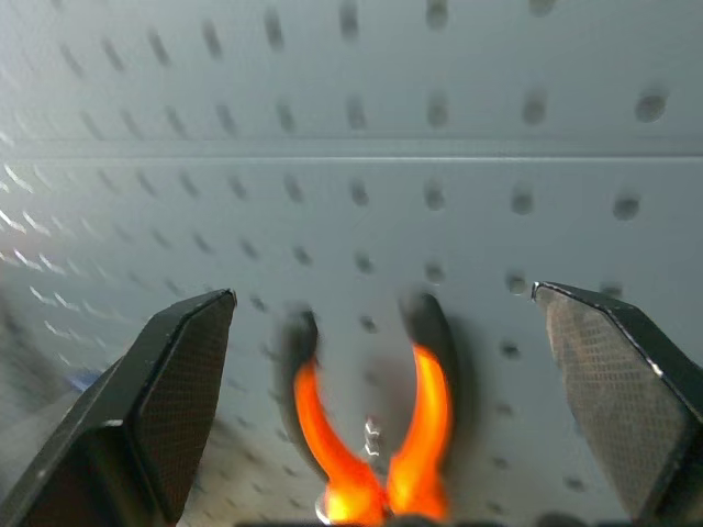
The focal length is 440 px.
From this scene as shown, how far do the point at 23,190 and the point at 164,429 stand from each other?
0.201 meters

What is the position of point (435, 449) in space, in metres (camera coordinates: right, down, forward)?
(0.029, 0.062, 0.143)

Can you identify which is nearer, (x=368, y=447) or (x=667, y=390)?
(x=667, y=390)

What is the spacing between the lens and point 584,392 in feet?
0.273

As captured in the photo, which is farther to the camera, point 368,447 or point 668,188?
point 368,447

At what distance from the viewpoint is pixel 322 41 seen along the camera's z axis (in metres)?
0.120

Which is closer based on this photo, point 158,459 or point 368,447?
point 158,459

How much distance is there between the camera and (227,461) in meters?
0.227

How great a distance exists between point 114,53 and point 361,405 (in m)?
0.157

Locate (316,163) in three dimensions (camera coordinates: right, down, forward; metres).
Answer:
(-0.009, -0.032, 0.136)

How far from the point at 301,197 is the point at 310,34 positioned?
4.8cm

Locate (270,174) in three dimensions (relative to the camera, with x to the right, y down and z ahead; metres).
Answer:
(-0.025, -0.030, 0.144)

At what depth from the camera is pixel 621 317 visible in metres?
0.075

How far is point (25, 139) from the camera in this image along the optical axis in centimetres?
19.1

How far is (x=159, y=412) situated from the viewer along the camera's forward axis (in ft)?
0.214

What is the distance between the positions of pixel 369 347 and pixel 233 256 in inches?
2.44

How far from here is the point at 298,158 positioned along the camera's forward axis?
0.453 ft

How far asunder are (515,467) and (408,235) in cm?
9.4

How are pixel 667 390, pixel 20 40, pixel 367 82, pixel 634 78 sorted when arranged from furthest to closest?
pixel 20 40
pixel 367 82
pixel 634 78
pixel 667 390

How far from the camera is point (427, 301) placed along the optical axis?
0.455ft

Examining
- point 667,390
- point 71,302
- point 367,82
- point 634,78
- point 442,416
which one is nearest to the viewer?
point 667,390

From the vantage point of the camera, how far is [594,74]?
100mm
